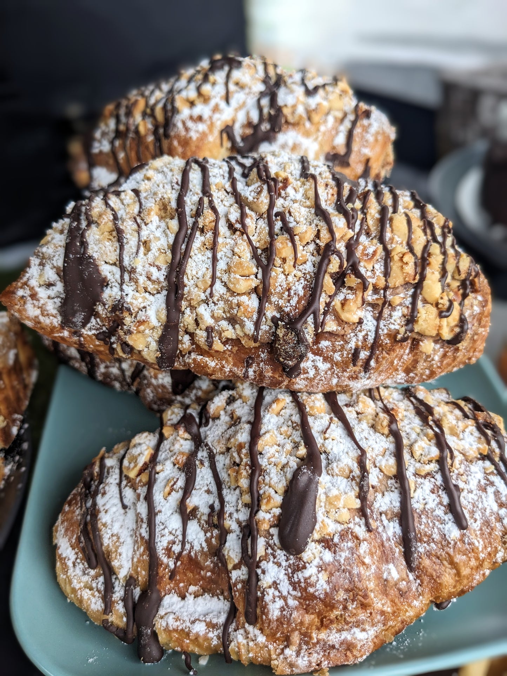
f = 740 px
Q1. What is the maximum extent of the thick chocolate droplet at (299, 511)?
A1. 1.0 inches

Q2. What is the maximum extent of the dark chocolate drizzle stripe at (251, 517)?
A2. 2.7 inches

Q3. What depth does the camera see the thick chocolate droplet at (299, 511) at?
A3. 8.5 inches

